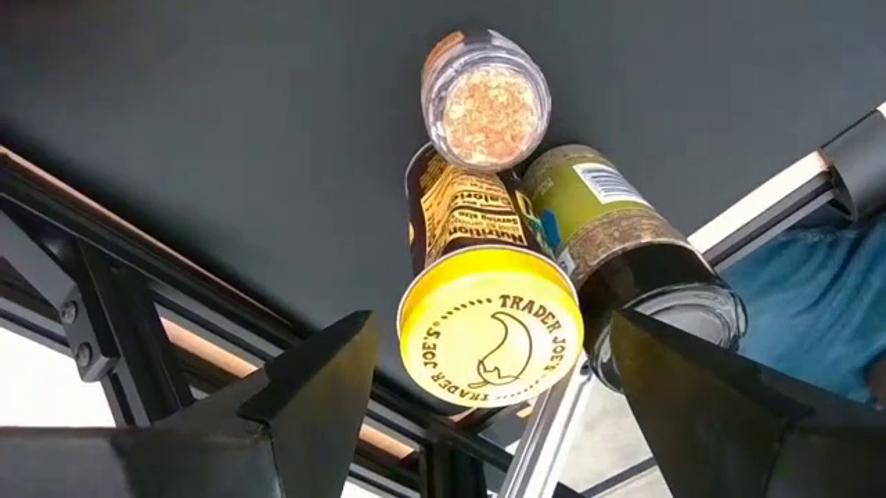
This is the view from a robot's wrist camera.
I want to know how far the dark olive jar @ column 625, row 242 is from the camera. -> roughly 134 millimetres
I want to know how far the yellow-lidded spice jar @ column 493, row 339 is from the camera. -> roughly 112 millimetres
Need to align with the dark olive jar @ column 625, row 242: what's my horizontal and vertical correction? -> 43 millimetres right, 13 millimetres up
